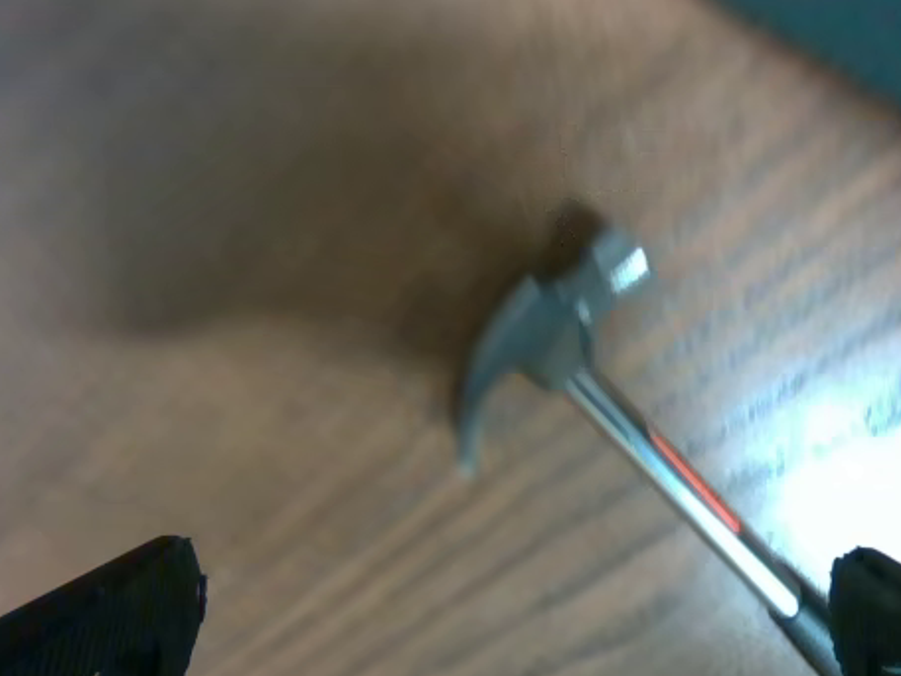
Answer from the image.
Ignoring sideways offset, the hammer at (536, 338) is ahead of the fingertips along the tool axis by 7.2 centimetres.
